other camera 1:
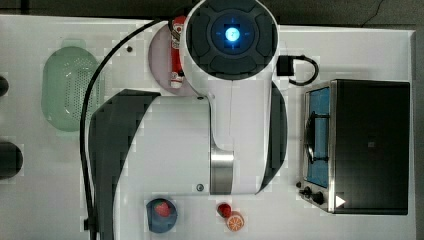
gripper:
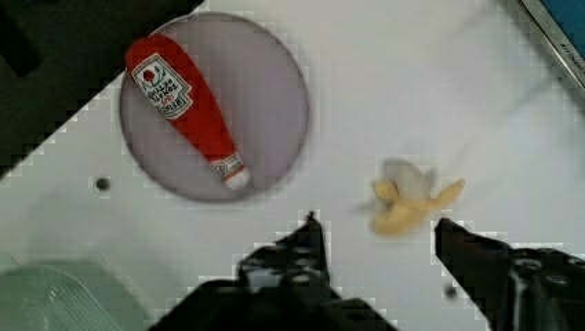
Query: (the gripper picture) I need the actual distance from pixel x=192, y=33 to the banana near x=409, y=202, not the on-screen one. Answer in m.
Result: 0.337 meters.
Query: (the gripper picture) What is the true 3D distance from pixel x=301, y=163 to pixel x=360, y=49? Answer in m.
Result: 0.161 meters.
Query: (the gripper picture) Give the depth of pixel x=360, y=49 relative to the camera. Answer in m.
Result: 0.532 meters.
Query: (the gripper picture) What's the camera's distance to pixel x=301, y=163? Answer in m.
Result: 0.530 meters.
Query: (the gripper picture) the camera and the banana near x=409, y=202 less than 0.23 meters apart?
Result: No.
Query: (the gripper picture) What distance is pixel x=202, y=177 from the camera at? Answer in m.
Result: 0.530 meters.
